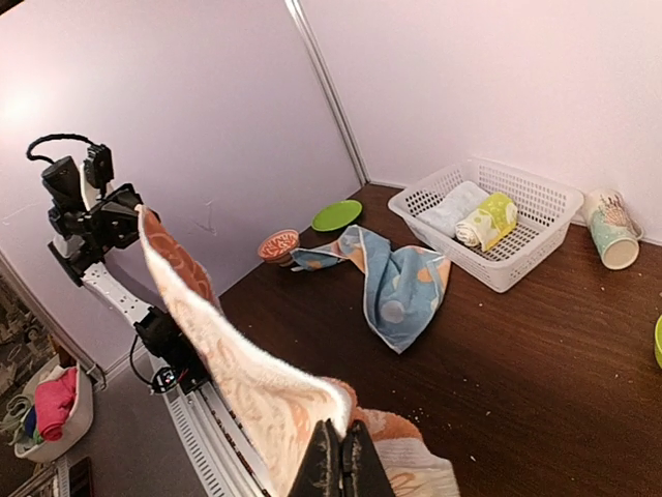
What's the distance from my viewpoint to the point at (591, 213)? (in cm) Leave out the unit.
53.1
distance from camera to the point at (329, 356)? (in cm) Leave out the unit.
60.2
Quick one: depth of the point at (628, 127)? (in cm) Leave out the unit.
44.9
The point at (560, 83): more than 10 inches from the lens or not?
Yes.
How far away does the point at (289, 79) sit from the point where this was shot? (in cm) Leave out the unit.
93.5
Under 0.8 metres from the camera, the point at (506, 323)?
Yes.
